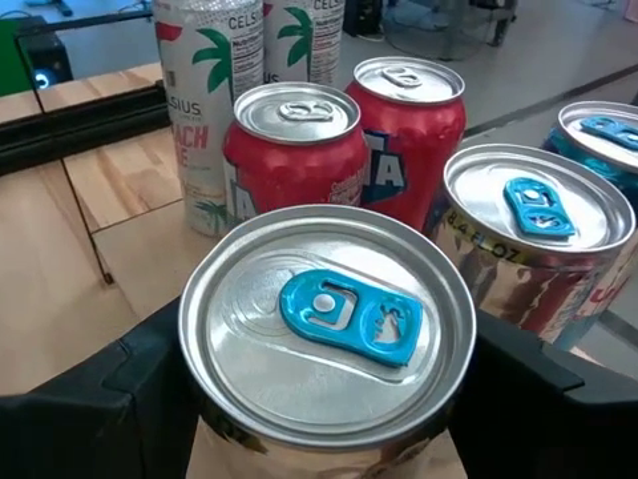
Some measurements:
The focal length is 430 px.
direct distance the spot at pixel <273, 441>–the spot at pixel <105, 238> (inches) = 11
spatial distance the spot at pixel <524, 128> to the spot at pixel <420, 398> (inches) = 101
estimated depth of the spot at pixel <524, 128> (inches) = 92
distance between the spot at pixel <306, 132> and the spot at pixel <117, 359> (inches) = 5
sensor-to-spot at pixel <105, 238> distance (inches) = 11
the spot at pixel <420, 398> distance to camera (inches) = 3
